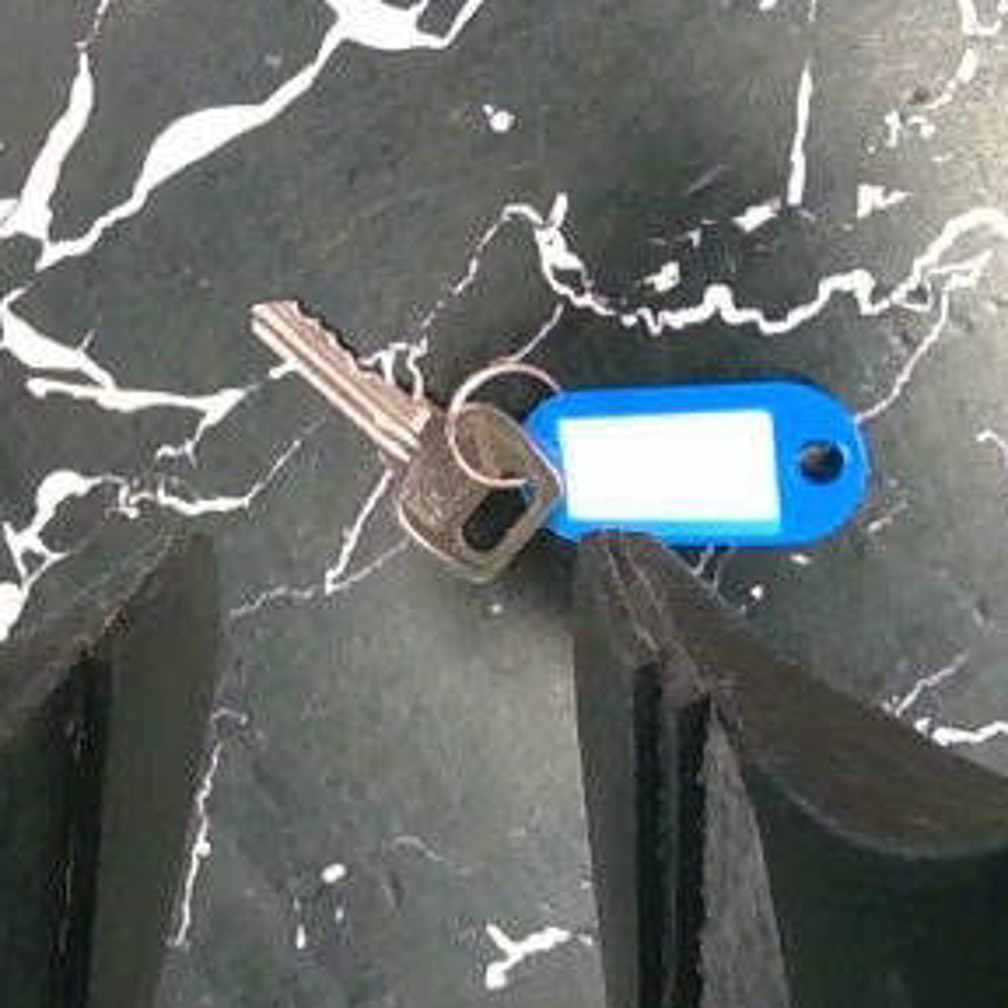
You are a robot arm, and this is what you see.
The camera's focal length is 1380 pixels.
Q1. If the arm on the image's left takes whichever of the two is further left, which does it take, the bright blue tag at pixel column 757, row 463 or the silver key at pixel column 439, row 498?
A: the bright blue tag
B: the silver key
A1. B

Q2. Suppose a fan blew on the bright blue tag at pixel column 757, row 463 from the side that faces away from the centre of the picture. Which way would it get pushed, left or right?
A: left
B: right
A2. A

